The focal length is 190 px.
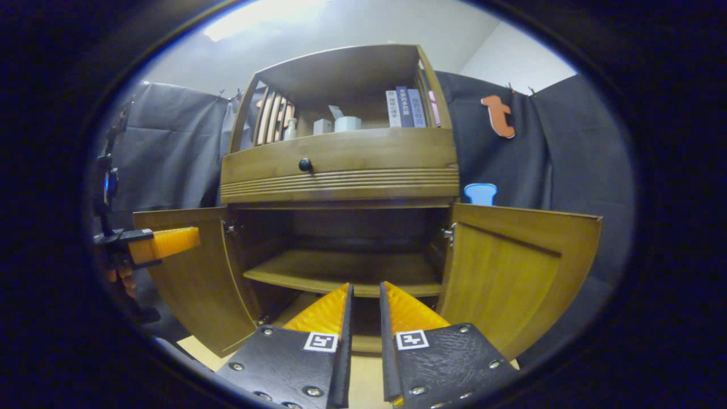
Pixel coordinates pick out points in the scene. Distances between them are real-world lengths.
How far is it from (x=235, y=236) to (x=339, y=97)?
76.4cm

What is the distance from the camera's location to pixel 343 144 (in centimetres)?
31.6

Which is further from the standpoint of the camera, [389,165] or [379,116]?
[379,116]

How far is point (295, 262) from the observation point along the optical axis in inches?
20.60

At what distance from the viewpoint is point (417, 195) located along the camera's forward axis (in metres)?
0.297

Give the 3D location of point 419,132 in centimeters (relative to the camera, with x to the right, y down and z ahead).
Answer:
(10.2, -16.0, 29.9)

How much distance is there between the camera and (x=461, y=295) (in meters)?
0.240

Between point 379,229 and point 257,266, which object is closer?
point 257,266

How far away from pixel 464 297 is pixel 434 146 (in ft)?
0.982

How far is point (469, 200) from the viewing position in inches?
28.02

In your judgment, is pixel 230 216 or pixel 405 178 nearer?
pixel 405 178

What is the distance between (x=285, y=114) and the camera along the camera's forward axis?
65.5cm

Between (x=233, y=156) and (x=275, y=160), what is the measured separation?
5.88 inches

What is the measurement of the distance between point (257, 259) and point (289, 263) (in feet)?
0.353

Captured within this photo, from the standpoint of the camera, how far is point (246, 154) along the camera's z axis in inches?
13.73

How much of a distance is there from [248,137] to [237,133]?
1.605ft

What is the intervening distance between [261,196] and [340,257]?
1.132 ft

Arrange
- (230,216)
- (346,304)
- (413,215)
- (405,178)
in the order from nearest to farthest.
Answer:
(346,304) → (405,178) → (230,216) → (413,215)

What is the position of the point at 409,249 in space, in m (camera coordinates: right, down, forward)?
(0.163, 0.165, 0.623)

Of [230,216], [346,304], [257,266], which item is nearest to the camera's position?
[346,304]

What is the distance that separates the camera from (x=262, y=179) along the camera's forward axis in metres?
0.342

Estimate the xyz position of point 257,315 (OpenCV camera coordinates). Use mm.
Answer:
(-350, 396, 421)

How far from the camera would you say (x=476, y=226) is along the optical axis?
0.717 feet
